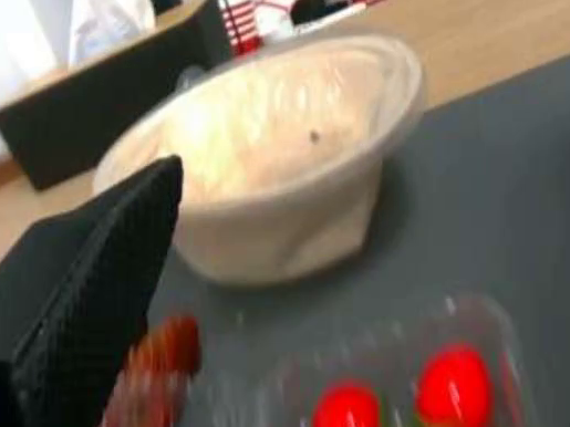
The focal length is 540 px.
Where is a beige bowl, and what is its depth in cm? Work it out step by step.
Position in the image: (281, 138)
Opposite edges: (227, 67), (326, 265)
Apparent size = sqrt((326 - 227)**2 + (265 - 67)**2) = 221 px
True size ~ 14.7 cm
Depth = focal length * true size / apparent size = 540 * 14.7 / 221 = 35.9 cm
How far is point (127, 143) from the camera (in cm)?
35.5
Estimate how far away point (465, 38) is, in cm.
45.3
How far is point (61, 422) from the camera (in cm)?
7.5
